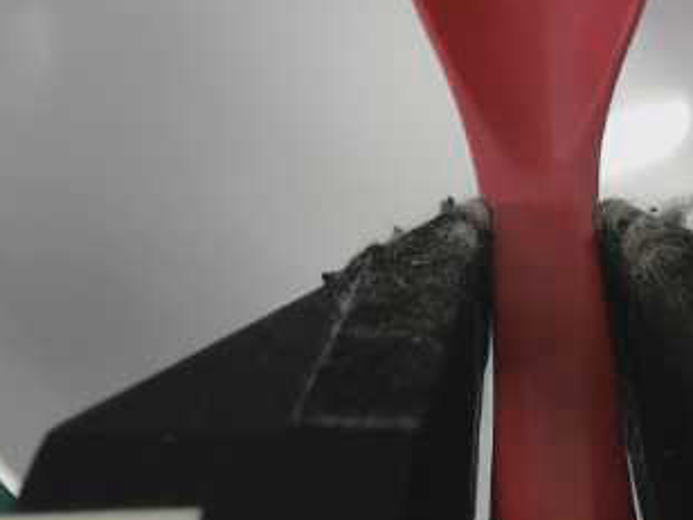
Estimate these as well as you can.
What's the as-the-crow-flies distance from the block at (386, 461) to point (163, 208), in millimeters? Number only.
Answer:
not in frame
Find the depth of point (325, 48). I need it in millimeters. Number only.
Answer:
246
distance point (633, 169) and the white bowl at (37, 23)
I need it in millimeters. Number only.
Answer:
95
